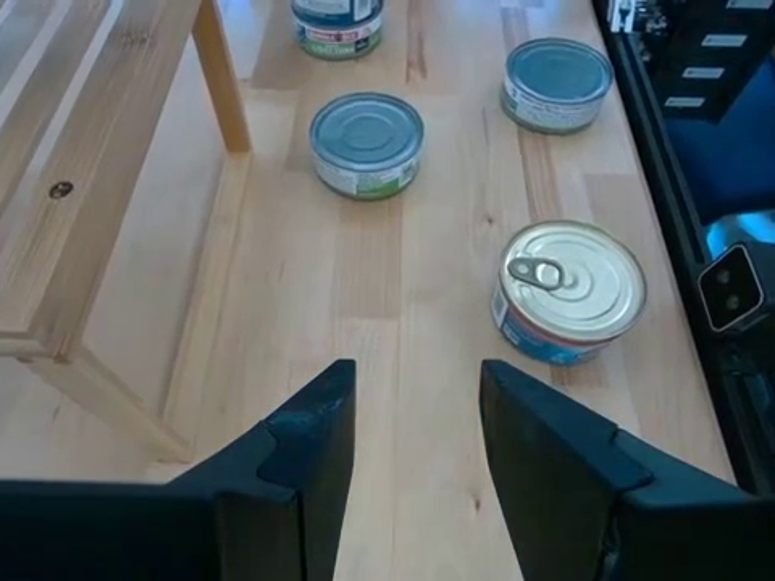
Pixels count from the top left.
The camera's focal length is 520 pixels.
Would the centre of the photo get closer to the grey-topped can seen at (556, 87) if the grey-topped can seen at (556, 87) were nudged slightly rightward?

no

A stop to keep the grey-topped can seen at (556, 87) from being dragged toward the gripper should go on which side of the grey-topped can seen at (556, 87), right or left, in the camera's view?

left

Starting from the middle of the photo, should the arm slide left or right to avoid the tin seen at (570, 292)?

left

